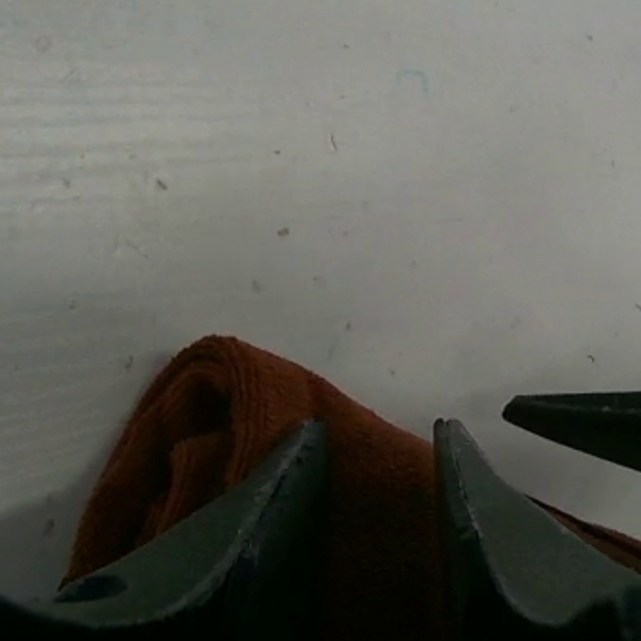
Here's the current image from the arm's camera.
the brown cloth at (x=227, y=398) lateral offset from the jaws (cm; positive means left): +3
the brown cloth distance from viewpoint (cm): 15
